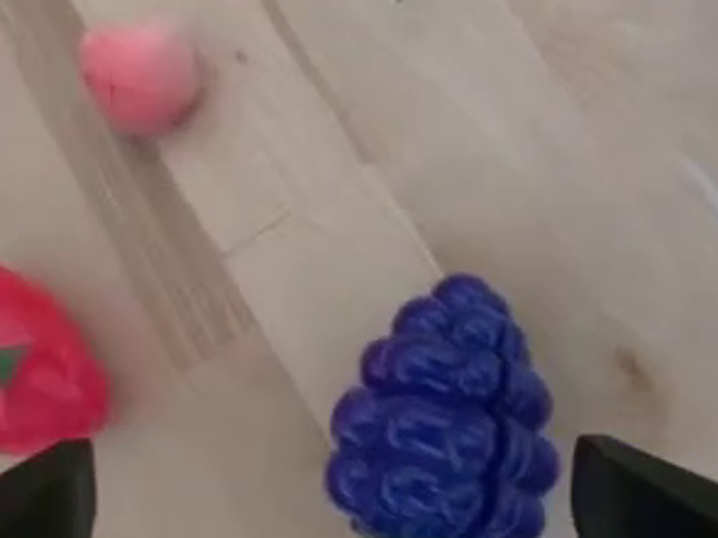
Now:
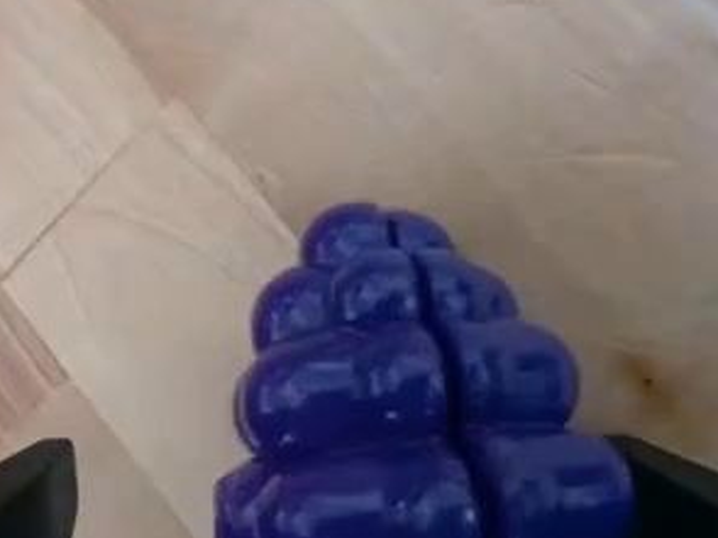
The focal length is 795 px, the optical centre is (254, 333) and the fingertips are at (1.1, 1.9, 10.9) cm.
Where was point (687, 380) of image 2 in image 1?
[659, 372]
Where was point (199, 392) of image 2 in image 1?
[343, 342]
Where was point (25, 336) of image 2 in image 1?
[231, 295]
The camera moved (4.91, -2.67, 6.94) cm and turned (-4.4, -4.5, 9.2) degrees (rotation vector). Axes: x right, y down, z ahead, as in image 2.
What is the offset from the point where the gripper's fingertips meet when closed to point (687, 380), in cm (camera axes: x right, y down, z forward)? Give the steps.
In image 1: (659, 372)
Lens distortion: small
Corrected for the turn = (659, 372) rotated by (4.4, 4.5, -9.2) degrees = (738, 238)
Parallax in y = 238 - 380 = -142 px
Pixels from centre = 238 - 333 = -95 px
Depth = (focal length * move down - pixels from centre * move ahead) / parallax = (795 * (-2.67) - (-95) * 6.94) / (-142) = (-2122.65 - (-659.3)) / (-142) = -1463.35 / (-142) = 10.3 cm
Right of the camera = (x - centre x) * depth / focal length = (687 - 254) * 10.3 / 795 = 5.6 cm
Down from the camera = (y - centre y) * depth / focal length = (380 - 333) * 10.3 / 795 = 0.6 cm
Offset = (right, down, depth) - fingertips = (5.6, 0.6, 10.3) - (1.1, 1.9, 10.9) = (4.5, -1.3, -0.6) cm
If I closed now, would that point be between the fingertips? maybe
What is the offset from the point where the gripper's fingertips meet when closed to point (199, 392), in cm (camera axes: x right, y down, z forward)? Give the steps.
In image 1: (343, 342)
Lens distortion: small
Corrected for the turn = (343, 342) rotated by (4.4, 4.5, -9.2) degrees = (402, 261)
Parallax in x = 402 - 199 = 203 px
Pixels from centre = 402 - 254 = 148 px
Depth = (focal length * move right - pixels from centre * move ahead) / parallax = (795 * 4.91 - 148 * 6.94) / 203 = (3903.45 - 1027.12) / 203 = 2876.33 / 203 = 14.2 cm
Right of the camera = (x - centre x) * depth / focal length = (199 - 254) * 14.2 / 795 = -1.0 cm
Down from the camera = (y - centre y) * depth / focal length = (392 - 333) * 14.2 / 795 = 1.1 cm
Offset = (right, down, depth) - fingertips = (-1.0, 1.1, 14.2) - (1.1, 1.9, 10.9) = (-2.1, -0.8, 3.3) cm
If I closed now, would that point be between the fingertips? no
